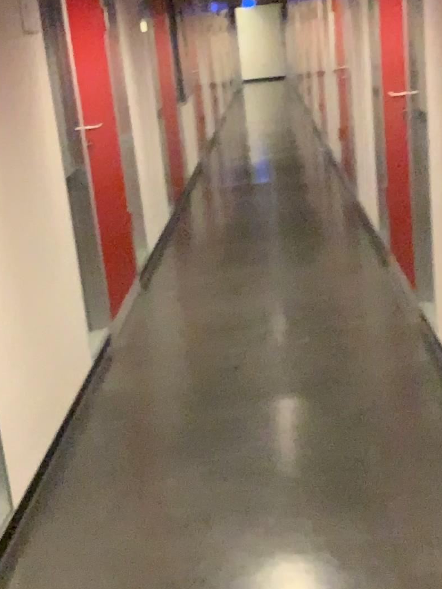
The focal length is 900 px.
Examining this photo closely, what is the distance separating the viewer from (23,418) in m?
2.96

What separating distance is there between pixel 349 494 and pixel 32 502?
1.03 metres

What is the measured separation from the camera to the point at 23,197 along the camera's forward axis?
10.3ft

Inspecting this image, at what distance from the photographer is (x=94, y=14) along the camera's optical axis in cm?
456

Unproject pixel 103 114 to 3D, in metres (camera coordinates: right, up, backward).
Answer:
(-0.61, 0.94, -4.64)

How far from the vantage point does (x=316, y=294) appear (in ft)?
15.8

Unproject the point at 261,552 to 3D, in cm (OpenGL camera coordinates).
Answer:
(11, -72, -251)

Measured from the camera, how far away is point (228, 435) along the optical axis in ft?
10.7

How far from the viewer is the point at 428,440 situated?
305cm

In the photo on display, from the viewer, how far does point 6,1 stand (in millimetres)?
3078

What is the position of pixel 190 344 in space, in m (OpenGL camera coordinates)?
(-0.14, -0.23, -4.24)

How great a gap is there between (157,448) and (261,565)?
0.87m

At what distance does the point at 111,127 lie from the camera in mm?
4796

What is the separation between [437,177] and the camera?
3440mm
